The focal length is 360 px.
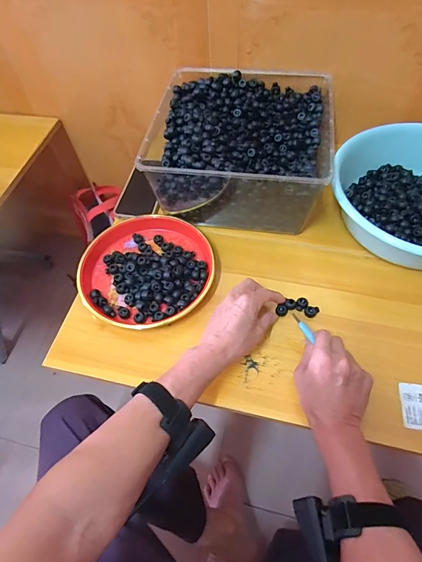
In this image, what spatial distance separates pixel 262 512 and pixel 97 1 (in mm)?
1058

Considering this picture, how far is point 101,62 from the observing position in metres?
0.73

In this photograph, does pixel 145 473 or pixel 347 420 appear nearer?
pixel 145 473

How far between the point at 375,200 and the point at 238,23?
0.37 metres

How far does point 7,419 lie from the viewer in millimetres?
941

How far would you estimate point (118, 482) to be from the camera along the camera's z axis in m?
0.34

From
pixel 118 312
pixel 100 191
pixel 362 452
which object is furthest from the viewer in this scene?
pixel 100 191

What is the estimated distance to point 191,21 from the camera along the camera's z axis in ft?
2.02

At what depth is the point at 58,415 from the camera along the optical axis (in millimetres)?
626

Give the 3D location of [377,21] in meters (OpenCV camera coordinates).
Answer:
(0.257, -0.400, 0.553)

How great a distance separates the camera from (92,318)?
561 mm

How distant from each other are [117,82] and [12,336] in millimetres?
755

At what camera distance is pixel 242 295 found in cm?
48.3

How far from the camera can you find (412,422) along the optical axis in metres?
0.46

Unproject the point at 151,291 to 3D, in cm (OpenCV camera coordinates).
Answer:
(-9.3, 1.6, 56.2)

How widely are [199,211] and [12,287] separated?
0.73m

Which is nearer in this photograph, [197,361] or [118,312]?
[197,361]

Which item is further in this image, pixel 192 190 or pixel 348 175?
pixel 348 175

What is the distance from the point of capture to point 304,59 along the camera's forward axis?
623 millimetres

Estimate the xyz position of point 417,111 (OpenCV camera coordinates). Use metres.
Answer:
(0.364, -0.298, 0.632)

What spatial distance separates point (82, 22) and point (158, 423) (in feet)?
2.39

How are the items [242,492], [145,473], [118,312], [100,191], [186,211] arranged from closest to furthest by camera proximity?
[145,473] < [118,312] < [186,211] < [242,492] < [100,191]

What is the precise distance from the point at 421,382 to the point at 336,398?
0.15 meters
